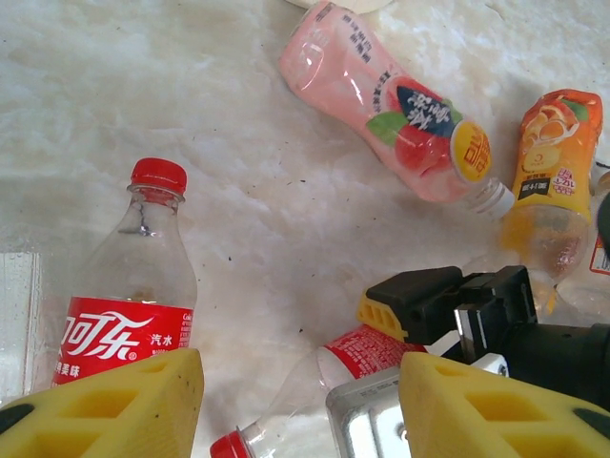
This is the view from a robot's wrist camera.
Prompt: What distance is the pink bottle at pixel [381, 106] from the camera at?
a: 0.54 m
b: 1.10 m
c: 0.27 m
d: 0.13 m
Response: c

Prompt: If I'm looking through this camera, how far away is the spot at [281, 287]?
a: 0.26 m
b: 0.09 m
c: 0.46 m
d: 0.15 m
Response: a

Prompt: The spot at [415, 176] and the spot at [601, 138]: which is further from the camera?
a: the spot at [601, 138]
b: the spot at [415, 176]
Response: a

